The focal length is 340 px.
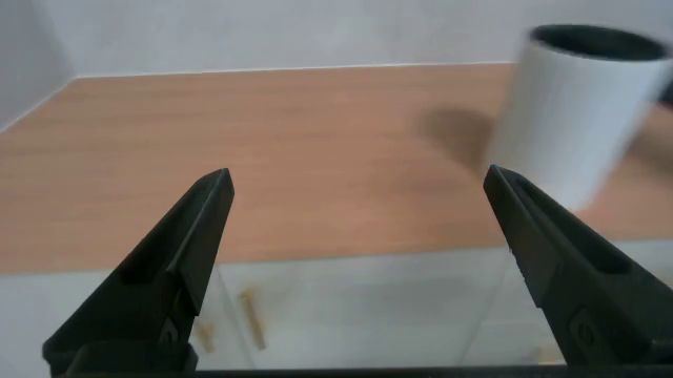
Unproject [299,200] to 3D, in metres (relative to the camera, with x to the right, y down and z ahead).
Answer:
(-0.050, 0.010, 0.478)

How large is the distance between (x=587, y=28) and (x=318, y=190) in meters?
0.411

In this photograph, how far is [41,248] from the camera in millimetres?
410

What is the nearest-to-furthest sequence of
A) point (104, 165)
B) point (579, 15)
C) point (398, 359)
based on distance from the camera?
point (104, 165) → point (398, 359) → point (579, 15)

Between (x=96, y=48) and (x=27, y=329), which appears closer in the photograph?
(x=27, y=329)

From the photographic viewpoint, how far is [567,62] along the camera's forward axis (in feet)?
1.173

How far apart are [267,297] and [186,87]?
21.56 inches

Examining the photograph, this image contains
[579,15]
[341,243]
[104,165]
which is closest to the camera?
[341,243]

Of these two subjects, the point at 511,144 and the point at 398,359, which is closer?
the point at 511,144

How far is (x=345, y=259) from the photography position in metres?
0.414

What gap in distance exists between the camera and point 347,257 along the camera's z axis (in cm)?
41.3

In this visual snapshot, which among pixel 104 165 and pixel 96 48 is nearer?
pixel 104 165

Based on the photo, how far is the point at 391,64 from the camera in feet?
2.919

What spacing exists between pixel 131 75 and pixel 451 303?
34.69 inches

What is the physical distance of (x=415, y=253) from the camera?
41.9 centimetres

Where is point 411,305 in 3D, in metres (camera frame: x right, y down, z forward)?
(0.119, 0.175, 0.535)

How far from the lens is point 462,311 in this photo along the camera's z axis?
567 millimetres

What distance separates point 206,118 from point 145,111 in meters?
0.135

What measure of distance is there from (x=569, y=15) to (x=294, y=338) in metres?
0.984

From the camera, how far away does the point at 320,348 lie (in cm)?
61.9

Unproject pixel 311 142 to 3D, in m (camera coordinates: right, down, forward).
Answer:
(-0.041, -0.088, 0.595)

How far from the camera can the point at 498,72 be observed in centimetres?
86.2

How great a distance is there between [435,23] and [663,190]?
0.574 metres
